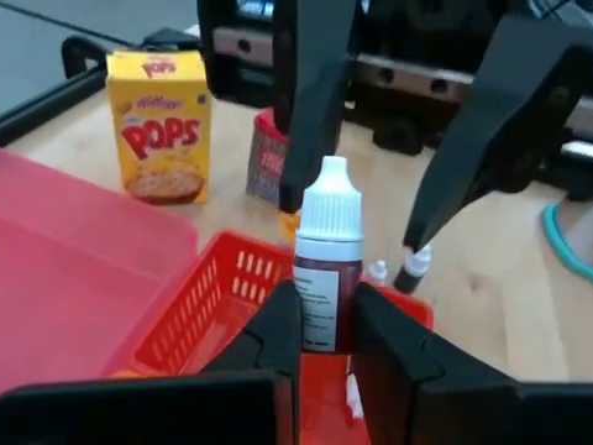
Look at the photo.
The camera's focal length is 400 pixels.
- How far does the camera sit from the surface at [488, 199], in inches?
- approx. 18.0in
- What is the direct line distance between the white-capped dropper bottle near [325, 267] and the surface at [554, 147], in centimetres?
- approx. 11.3cm
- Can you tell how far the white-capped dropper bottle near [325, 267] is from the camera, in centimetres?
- approx. 9.4cm
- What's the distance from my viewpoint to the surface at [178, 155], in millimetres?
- approx. 325mm
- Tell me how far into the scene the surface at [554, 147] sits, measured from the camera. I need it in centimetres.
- approx. 15.1cm
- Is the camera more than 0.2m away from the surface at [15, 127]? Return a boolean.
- true
